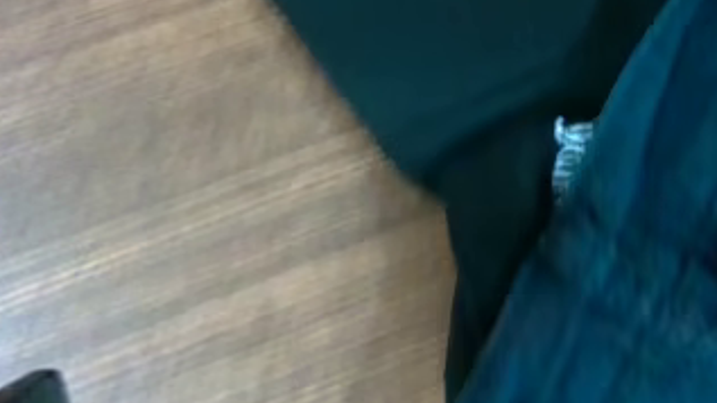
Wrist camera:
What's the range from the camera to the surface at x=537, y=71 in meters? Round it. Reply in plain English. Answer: The surface at x=537, y=71 sits about 0.16 meters away.
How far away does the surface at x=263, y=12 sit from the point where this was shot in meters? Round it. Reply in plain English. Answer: Looks like 0.20 meters.
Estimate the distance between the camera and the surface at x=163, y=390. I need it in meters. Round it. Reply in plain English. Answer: Somewhere near 0.19 meters.
